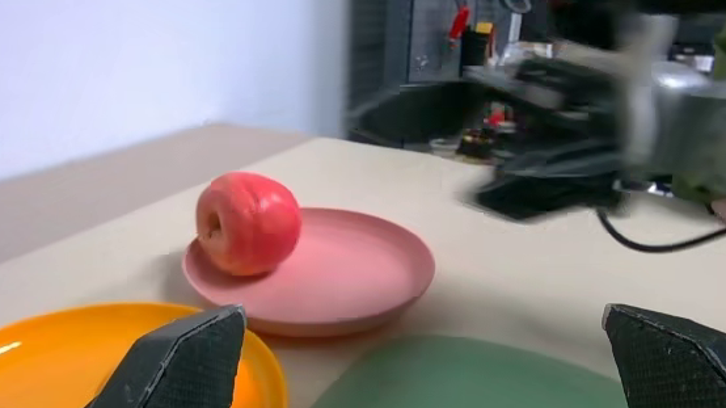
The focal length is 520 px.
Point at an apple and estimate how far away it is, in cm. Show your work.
Position in the image: (245, 210)
Opposite edges: (197, 224), (300, 224)
Size in pixels = 300 - 197 = 103 px
Physical size ≈ 7.5 cm
Distance from the camera = focal length · physical size / size in pixels = 520 · 7.5 / 103 = 37.9 cm
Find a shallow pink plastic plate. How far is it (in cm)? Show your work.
Position in the image: (357, 269)
Opposite edges: (185, 272), (434, 272)
Size in pixels = 434 - 185 = 249 px
Physical size ≈ 18.1 cm
Distance from the camera = focal length · physical size / size in pixels = 520 · 18.1 / 249 = 37.8 cm
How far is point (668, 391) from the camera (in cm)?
8.0
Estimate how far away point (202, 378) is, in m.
0.081
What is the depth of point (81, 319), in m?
0.314
